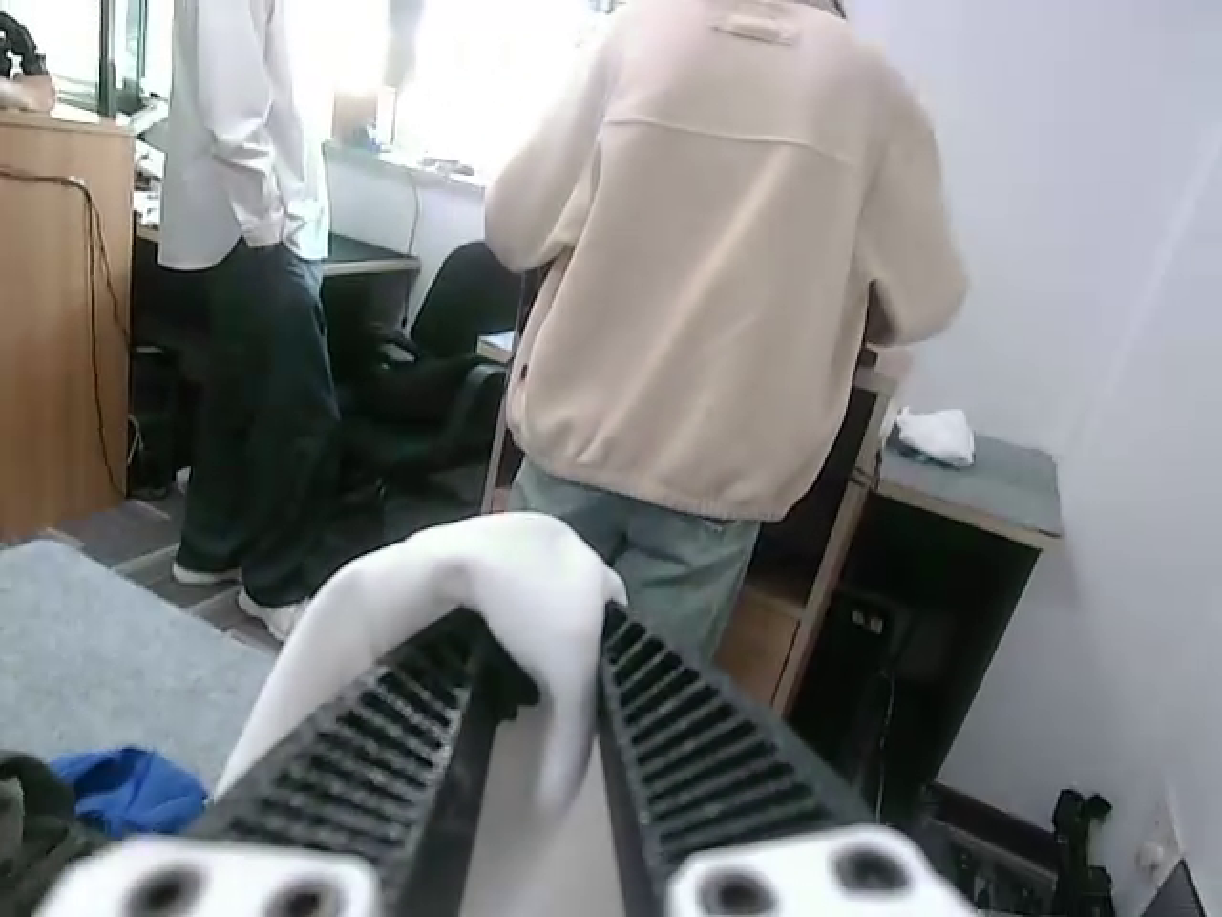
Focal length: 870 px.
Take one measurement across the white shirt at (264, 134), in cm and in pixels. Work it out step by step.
Actual span ≈ 28.7 cm
Opposite edges: (168, 133), (321, 135)
Span in pixels = √((321 - 168)² + (135 - 133)²) = 153 px
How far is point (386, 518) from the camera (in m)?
2.134
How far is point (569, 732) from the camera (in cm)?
12.0
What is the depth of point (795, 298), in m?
0.967
